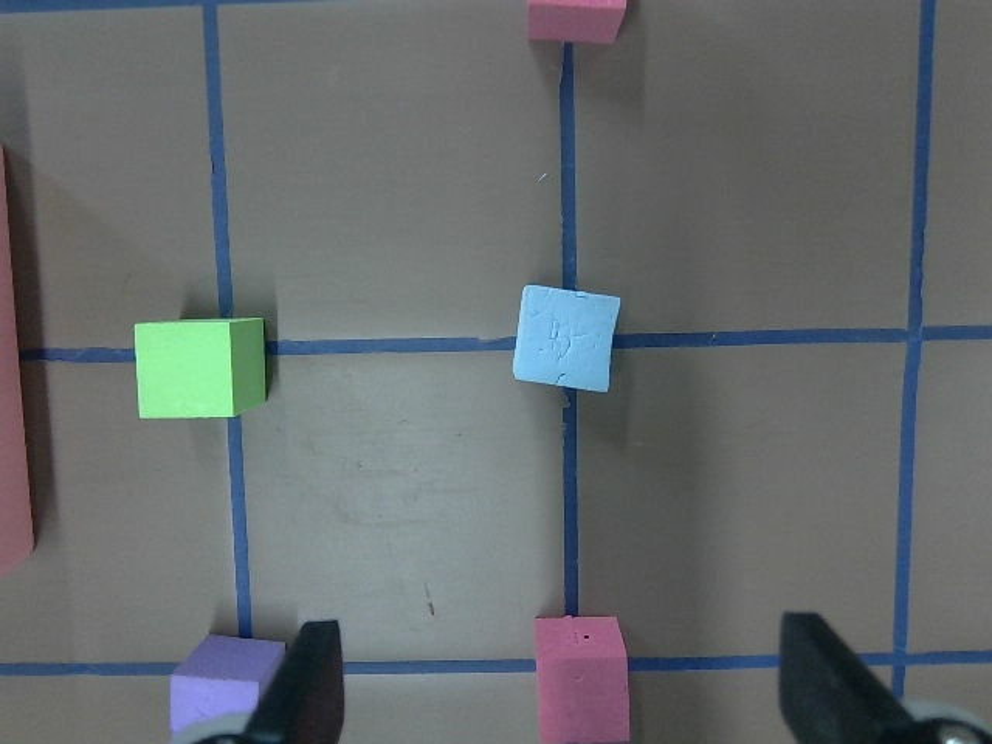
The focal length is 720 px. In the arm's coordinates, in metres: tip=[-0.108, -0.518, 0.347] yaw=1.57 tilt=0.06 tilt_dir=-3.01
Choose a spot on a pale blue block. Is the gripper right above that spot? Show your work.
Pale blue block: pixel (566, 326)
Spot straight below the gripper: (525, 427)
Error right in the image ~ 0.025 m
Error up in the image ~ 0.071 m
Image right, in the arm's axes = (cos(yaw), sin(yaw)) = (cos(1.57), sin(1.57)) = (0.001, 1.000)
Image up, in the arm's axes = (-sin(yaw), cos(yaw)) = (-1.000, 0.001)
Move = error right * image right + error up * image up = 0.025 * (0.001, 1.000) + 0.071 * (-1.000, 0.001) = (-0.071, 0.025) m
Goal = tip + move = (-0.108, -0.518) + (-0.071, 0.025) = (-0.179, -0.493) m
Distance to move = sqrt((-0.071)**2 + 0.025**2) = 0.075 m
Lined up (within 0.02 m)? 0.075 >= 0.02, so no
